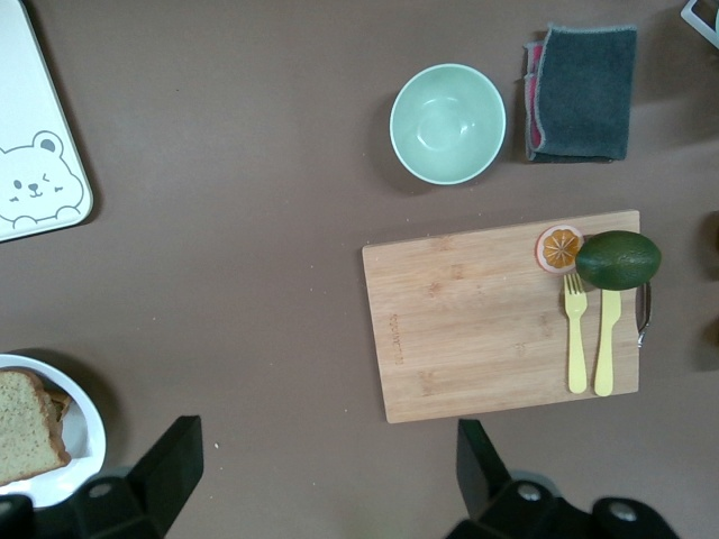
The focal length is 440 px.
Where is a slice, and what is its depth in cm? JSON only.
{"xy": [34, 451], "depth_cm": 53.1}
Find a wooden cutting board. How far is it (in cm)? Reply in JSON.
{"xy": [470, 319], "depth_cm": 53.7}
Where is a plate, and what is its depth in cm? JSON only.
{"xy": [83, 431], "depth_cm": 57.9}
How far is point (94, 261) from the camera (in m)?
0.54
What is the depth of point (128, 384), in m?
0.58
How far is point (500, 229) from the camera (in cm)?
51.3
